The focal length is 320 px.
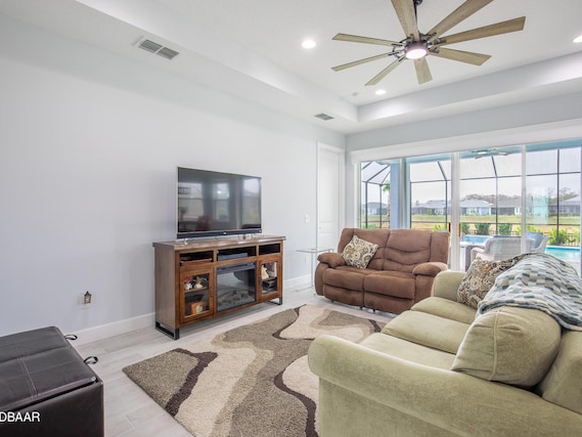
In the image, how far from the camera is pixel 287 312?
12.3 ft

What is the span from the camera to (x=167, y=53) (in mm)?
3057

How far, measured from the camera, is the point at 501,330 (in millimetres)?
1009

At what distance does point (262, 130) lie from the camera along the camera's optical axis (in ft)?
15.0

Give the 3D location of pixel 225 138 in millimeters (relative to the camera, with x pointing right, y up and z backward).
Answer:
(-839, 1019, -4069)

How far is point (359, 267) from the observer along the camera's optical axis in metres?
4.31

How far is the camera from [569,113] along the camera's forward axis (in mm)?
4084

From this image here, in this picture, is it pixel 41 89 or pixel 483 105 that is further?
pixel 483 105

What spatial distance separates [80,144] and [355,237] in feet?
11.4

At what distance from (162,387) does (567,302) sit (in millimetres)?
2274

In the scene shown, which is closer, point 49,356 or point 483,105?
point 49,356

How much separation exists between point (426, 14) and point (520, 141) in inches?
105

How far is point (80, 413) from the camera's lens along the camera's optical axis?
144 cm

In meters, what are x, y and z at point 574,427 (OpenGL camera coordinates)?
(0.75, -0.56, -0.87)

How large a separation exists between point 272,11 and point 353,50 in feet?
3.58

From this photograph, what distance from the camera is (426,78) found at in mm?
3113

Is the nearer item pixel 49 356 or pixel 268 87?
pixel 49 356

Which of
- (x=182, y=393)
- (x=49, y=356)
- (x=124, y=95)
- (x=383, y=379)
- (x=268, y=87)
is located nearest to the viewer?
(x=383, y=379)

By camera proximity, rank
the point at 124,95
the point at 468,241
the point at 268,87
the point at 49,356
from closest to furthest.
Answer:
the point at 49,356, the point at 124,95, the point at 268,87, the point at 468,241

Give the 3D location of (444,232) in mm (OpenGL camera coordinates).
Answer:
(1917, -179, -4050)

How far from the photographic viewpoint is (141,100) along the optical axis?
3252 millimetres

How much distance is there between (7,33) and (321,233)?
15.4 feet

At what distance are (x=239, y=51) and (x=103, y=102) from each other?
4.83ft
